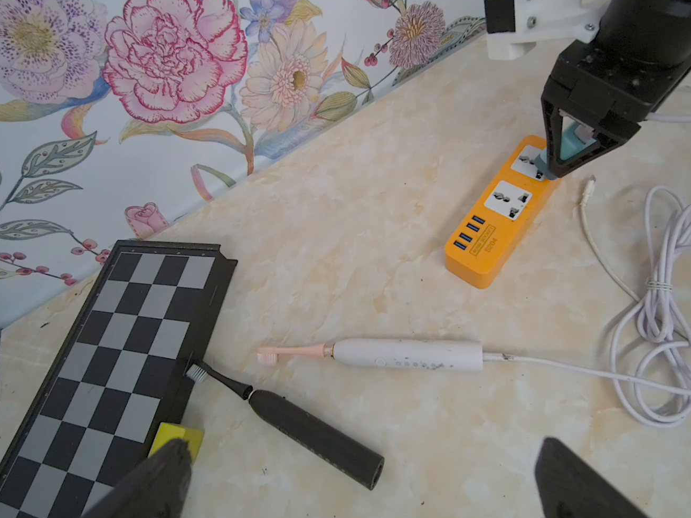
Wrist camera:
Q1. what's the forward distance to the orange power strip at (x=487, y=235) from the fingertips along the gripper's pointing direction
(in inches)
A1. ~9.5 in

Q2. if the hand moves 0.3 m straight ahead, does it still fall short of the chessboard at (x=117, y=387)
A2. no

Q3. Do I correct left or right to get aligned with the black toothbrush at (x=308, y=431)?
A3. left

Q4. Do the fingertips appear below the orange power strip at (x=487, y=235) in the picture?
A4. yes

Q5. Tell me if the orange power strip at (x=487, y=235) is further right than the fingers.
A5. yes

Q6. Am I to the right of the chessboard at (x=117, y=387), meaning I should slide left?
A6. yes

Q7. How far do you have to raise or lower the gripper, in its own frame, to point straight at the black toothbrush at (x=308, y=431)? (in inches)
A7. down 6.7 in

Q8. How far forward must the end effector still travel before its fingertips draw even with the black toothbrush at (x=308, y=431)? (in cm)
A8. ~14.6 cm

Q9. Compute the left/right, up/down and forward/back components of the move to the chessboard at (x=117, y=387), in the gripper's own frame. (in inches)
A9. left 9.6 in, down 7.0 in, forward 7.8 in

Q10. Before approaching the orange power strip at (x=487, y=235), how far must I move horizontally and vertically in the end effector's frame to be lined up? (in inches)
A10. right 4.5 in, down 1.7 in

